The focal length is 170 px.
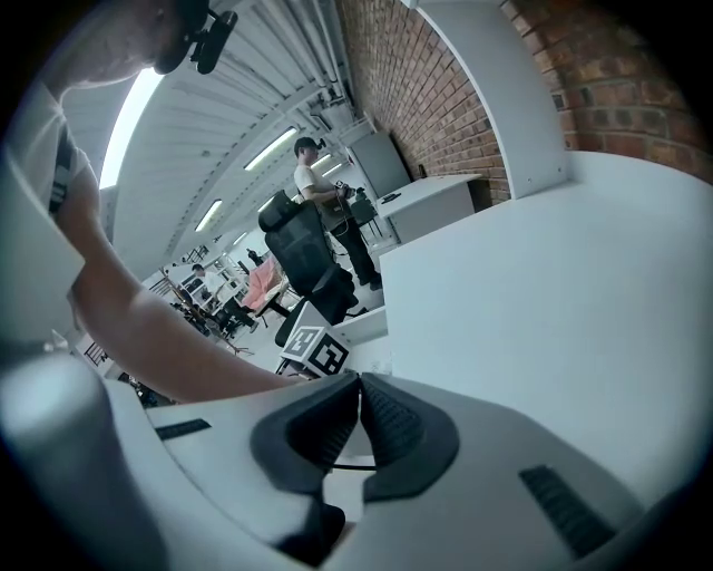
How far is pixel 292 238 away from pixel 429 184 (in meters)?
1.013

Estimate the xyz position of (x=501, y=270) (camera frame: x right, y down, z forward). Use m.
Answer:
(0.186, -0.026, 0.183)

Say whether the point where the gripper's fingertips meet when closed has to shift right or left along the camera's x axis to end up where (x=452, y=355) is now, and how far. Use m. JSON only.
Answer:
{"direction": "right", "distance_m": 0.097}

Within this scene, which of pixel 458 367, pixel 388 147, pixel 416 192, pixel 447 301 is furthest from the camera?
pixel 388 147

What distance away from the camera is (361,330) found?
1.618 feet

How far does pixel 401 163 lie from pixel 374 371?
95.50 inches

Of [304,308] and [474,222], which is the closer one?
[474,222]

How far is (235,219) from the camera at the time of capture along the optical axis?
3.626m

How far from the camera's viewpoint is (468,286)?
0.198 meters

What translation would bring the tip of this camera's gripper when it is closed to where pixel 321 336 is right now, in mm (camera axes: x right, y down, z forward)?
(-48, 13, 131)

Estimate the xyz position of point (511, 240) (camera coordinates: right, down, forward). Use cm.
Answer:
(24.2, -8.0, 21.0)

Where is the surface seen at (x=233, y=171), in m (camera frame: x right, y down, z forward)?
(-2.431, -2.304, 2.428)

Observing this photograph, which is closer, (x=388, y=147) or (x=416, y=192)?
(x=416, y=192)

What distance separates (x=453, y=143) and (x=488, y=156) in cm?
32.3

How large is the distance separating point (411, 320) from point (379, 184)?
2329 millimetres

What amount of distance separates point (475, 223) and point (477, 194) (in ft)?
2.843

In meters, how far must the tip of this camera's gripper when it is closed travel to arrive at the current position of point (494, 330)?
0.142

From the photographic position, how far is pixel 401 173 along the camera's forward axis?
1940mm

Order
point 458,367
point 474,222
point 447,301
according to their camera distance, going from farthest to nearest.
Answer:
point 474,222
point 447,301
point 458,367

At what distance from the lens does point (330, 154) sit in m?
3.340

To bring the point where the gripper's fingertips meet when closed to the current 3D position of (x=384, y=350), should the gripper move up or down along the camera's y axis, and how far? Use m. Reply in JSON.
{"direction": "down", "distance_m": 0.108}

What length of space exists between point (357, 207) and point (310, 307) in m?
2.772

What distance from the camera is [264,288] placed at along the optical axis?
2.185 meters

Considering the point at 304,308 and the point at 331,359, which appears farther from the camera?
the point at 304,308

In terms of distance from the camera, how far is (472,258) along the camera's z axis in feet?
0.761

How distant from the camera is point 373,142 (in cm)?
175.2

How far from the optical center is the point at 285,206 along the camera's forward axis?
911 mm
